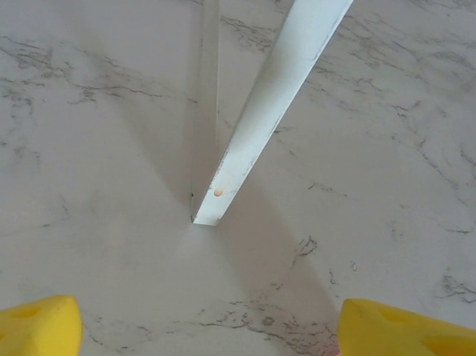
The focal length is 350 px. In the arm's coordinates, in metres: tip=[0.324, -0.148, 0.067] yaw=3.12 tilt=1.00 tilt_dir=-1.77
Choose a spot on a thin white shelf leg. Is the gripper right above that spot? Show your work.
Thin white shelf leg: pixel (313, 18)
Spot straight below the gripper: (173, 337)
Gap right in the picture ≈ 0.007 m
Gap up in the picture ≈ 0.052 m
Picture right, in the arm's axes = (cos(yaw), sin(yaw)) = (cos(3.12), sin(3.12)) = (-1.000, 0.022)
Picture up, in the arm's axes = (-sin(yaw), cos(yaw)) = (-0.022, -1.000)
Move = gap right × picture right + gap up × picture up = 0.007 × (-1.000, 0.022) + 0.052 × (-0.022, -1.000) = (-0.008, -0.052) m
Target = tip + move = (0.324, -0.148) + (-0.008, -0.052) = (0.316, -0.200) m
Distance to move = √((-0.008)² + (-0.052)²) = 0.053 m
Lined up (within 0.02 m)? 0.053 ≥ 0.02, so no
